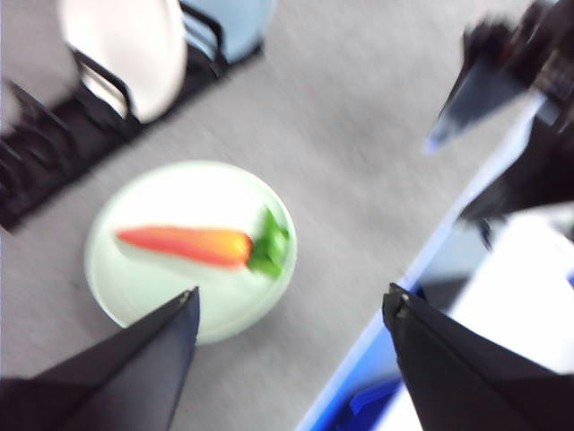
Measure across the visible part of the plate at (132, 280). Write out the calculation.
True size: about 22.4 cm
Edge pixels: (92, 226), (292, 272)
Size in pixels = sqrt((292 - 92)^2 + (272 - 226)^2) = 205 px
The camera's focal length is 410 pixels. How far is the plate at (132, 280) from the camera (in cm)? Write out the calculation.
Distance from the camera = focal length * true size / size in pixels = 410 * 22.4 / 205 = 44.8 cm
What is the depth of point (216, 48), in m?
0.543
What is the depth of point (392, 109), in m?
0.552
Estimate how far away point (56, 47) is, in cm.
59.6
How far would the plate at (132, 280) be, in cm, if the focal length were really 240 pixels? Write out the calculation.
Distance from the camera = focal length * true size / size in pixels = 240 * 22.4 / 205 = 26.2 cm
